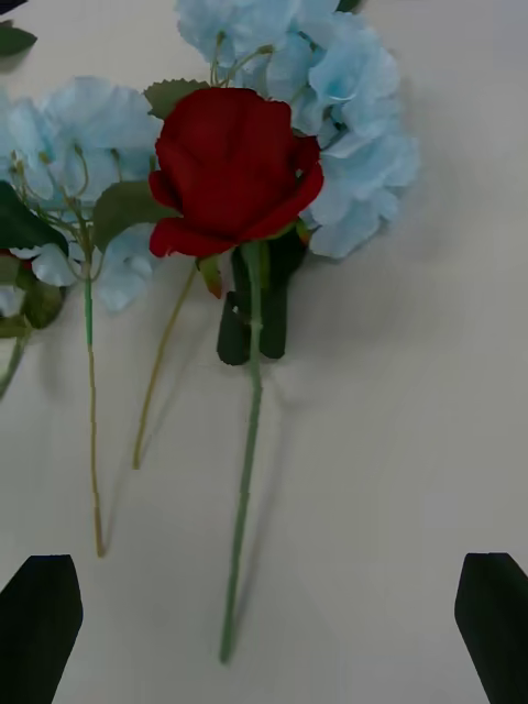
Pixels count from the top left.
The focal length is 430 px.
- need distance the surface at 18,108 to the surface at 174,261
(Unit: m) Return JSON.
- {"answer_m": 0.143}
- How far from the surface at 177,318 is the surface at 491,517? (Unit: m) Return JSON.
- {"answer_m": 0.224}
- How far off is the surface at 491,517 from whoever took this picture? (Unit: m) Return JSON.
- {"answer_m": 0.201}
